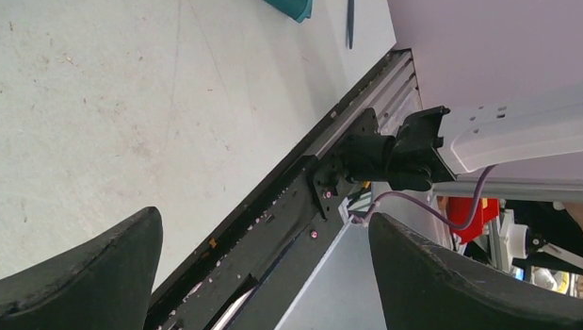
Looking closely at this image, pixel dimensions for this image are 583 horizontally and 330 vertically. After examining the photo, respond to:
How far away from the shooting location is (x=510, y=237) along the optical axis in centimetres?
140.0

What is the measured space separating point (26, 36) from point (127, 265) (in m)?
0.22

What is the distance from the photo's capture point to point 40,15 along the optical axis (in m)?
0.26

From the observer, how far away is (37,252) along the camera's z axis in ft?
0.84

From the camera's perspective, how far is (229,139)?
0.40 meters

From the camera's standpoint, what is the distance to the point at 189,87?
36.1 cm

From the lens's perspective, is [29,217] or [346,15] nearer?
[29,217]

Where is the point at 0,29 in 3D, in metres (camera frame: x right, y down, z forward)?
(-0.181, -0.084, 0.240)

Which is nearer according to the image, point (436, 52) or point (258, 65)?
point (258, 65)

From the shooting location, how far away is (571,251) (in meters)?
1.35

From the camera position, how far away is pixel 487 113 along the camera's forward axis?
444mm

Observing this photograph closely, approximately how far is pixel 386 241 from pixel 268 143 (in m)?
0.33

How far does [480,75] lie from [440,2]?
0.492ft

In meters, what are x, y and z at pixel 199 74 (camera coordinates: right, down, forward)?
(-0.086, -0.083, 0.369)

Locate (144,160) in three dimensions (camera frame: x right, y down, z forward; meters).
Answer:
(-0.120, -0.003, 0.323)

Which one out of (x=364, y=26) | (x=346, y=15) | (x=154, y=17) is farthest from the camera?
(x=364, y=26)

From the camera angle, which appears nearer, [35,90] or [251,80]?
[35,90]

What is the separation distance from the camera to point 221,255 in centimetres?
39.2

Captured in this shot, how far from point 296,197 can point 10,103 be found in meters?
0.31

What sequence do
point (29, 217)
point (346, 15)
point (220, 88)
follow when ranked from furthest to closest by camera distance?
point (346, 15) → point (220, 88) → point (29, 217)

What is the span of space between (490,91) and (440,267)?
2.468ft

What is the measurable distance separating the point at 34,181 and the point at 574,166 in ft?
2.76

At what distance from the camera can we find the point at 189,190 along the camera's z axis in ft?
1.19
